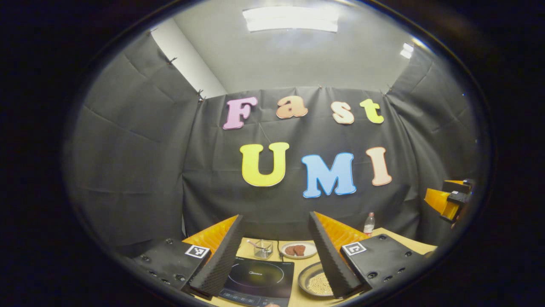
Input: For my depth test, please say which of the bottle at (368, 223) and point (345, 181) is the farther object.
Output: Point (345, 181) is further away.
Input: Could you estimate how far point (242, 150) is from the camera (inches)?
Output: Maybe 39.3 inches.
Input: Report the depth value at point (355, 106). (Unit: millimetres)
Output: 983 millimetres or so.
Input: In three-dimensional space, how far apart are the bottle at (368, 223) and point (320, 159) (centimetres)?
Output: Just about 58.3 centimetres.
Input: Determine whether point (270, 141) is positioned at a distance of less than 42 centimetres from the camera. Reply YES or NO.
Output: NO
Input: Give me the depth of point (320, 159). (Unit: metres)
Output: Looks like 0.889 metres.
